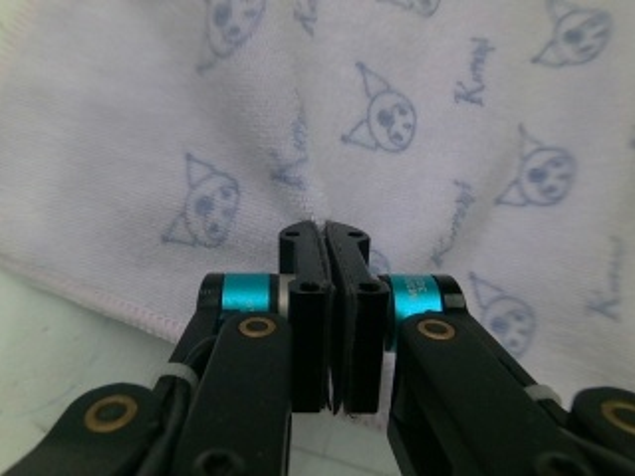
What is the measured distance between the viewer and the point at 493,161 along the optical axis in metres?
0.146

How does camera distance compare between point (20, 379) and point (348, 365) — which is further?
point (20, 379)

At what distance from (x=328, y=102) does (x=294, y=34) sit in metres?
0.025

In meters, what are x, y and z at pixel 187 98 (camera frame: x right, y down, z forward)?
(-0.043, -0.046, 0.137)

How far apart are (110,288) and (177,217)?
3.3 centimetres

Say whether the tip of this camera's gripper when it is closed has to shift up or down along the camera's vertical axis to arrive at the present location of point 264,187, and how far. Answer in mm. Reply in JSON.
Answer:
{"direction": "up", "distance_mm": 23}

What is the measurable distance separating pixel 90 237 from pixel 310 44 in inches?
3.82

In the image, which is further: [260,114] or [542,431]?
[260,114]

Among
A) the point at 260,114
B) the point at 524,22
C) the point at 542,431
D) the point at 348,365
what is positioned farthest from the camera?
the point at 524,22

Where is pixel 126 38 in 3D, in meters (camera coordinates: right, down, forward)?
(-0.067, -0.070, 0.144)

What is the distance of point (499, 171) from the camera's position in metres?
0.144

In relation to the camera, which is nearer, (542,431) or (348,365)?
(542,431)

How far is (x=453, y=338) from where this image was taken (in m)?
0.072

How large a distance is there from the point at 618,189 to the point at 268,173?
0.106m

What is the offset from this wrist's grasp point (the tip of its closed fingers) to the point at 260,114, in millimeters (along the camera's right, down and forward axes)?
(-16, -45, 15)

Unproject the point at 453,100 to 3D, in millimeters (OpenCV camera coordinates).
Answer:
(45, -47, 150)

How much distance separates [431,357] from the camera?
6.7 centimetres

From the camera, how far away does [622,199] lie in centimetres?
13.9

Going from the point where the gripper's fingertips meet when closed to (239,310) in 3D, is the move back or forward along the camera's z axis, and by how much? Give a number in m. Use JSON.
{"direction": "back", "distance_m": 0.030}

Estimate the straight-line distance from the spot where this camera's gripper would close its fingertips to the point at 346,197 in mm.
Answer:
32

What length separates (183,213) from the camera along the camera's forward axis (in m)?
0.138

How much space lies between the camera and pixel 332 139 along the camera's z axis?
0.452 feet

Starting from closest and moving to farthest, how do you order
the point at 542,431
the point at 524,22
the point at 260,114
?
1. the point at 542,431
2. the point at 260,114
3. the point at 524,22

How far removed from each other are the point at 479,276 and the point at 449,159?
3.9 cm

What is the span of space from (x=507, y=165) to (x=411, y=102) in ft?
0.122

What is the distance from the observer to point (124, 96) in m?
0.143

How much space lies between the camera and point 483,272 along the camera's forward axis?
136 millimetres
